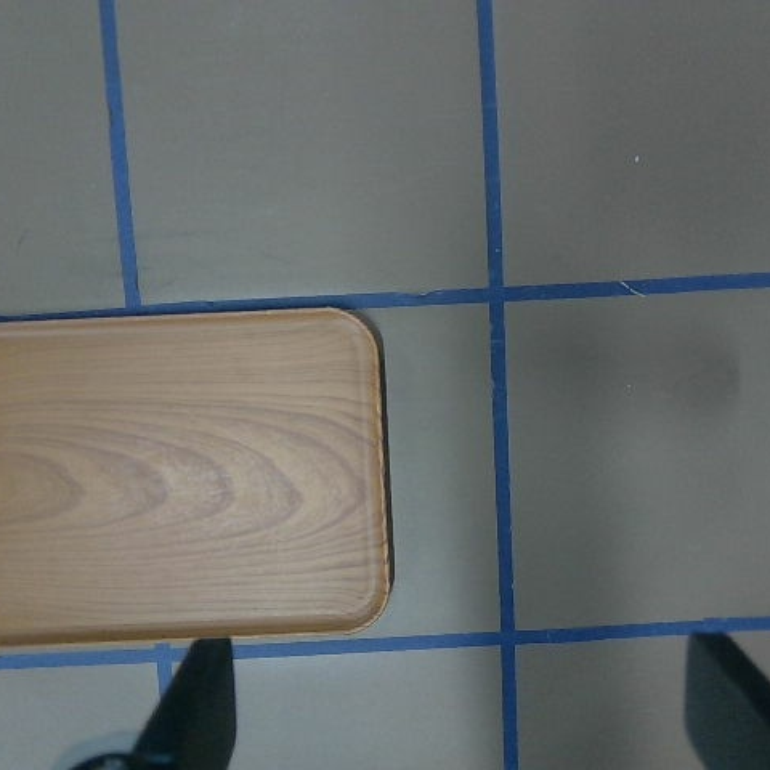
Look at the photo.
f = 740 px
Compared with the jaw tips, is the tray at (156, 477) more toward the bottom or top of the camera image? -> top
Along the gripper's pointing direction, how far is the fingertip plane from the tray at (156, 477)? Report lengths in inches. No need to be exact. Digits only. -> 14
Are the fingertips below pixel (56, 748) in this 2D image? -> no
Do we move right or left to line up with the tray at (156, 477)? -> left
